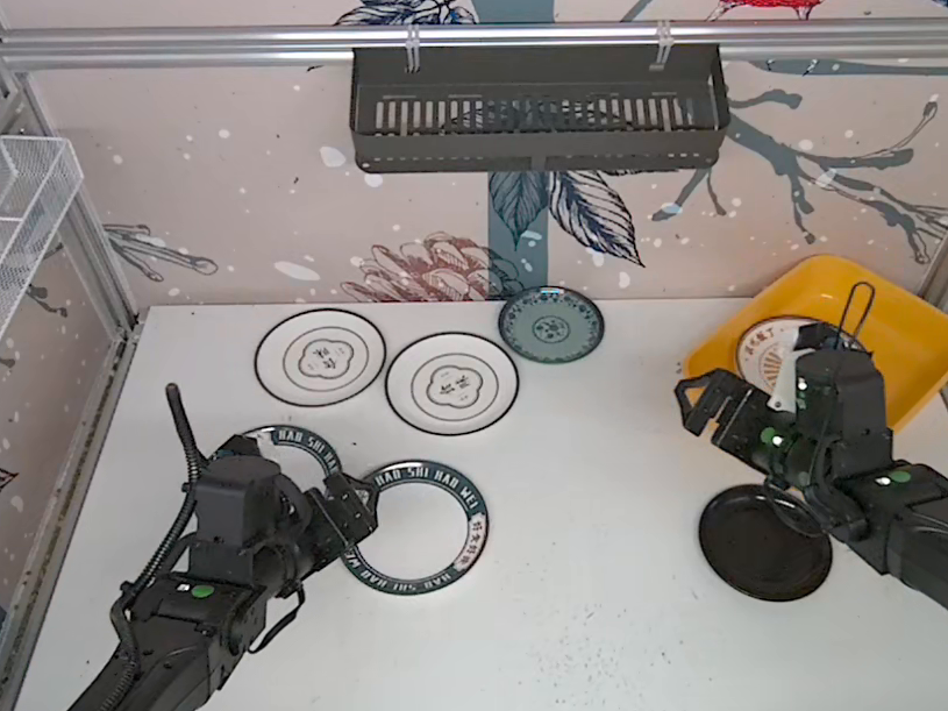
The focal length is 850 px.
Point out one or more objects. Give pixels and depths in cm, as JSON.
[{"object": "white plate black rings", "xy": [305, 357], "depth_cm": 117.1}, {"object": "black hanging wire basket", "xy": [414, 109], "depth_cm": 95.2}, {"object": "black round plate", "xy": [758, 538], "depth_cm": 96.8}, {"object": "small teal patterned plate", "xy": [543, 324], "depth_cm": 121.2}]
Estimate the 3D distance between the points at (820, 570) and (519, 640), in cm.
34.3
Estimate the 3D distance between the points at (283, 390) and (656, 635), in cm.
56.8
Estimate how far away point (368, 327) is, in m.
1.194
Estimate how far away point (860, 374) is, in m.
0.654
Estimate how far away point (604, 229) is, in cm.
118.3
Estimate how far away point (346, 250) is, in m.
1.203
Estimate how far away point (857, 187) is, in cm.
112.5
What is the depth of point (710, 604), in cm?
94.2
